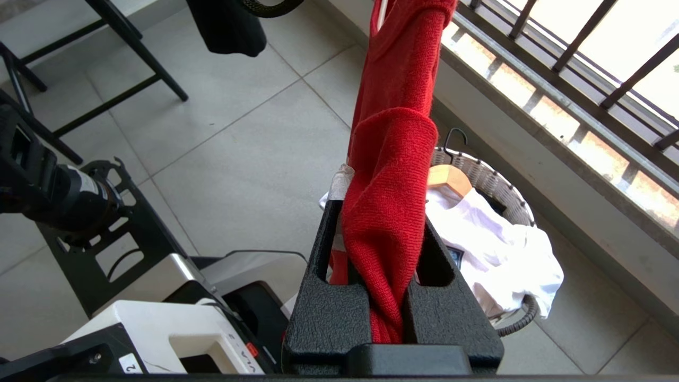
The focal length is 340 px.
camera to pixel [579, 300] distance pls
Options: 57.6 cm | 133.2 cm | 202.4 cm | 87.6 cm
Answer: 87.6 cm
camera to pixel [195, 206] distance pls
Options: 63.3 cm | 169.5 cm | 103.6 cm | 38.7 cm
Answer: 103.6 cm
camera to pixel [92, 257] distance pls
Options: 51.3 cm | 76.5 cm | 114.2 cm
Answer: 51.3 cm
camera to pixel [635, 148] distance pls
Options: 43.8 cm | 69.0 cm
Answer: 69.0 cm
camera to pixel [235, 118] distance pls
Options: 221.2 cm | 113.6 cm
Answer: 113.6 cm
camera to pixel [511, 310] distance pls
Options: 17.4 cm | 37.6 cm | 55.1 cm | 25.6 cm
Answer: 55.1 cm
